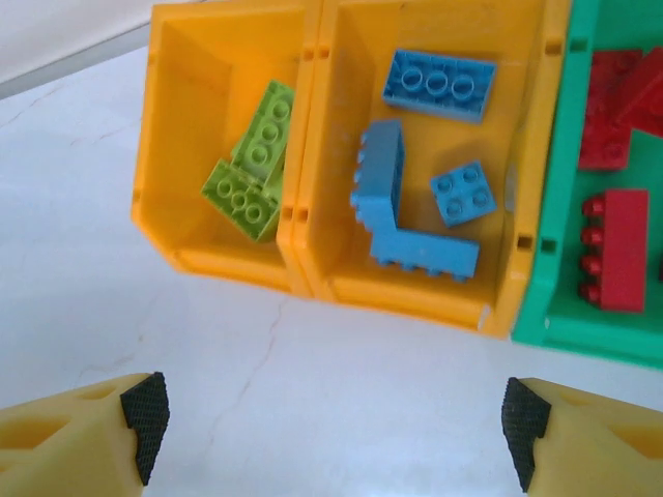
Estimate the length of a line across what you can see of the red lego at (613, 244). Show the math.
Actual size: about 6.3 cm
Opposite edges: (611, 310), (616, 190)
Apparent size = sqrt((616 - 611)^2 + (310 - 190)^2) = 120 px
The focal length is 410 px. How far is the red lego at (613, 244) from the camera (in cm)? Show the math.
Distance from the camera = focal length * actual size / apparent size = 410 * 6.3 / 120 = 21.5 cm
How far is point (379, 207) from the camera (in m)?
0.232
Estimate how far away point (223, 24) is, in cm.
25.3
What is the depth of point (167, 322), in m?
0.359
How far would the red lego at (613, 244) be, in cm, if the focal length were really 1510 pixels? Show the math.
Distance from the camera = focal length * actual size / apparent size = 1510 * 6.3 / 120 = 79.3 cm
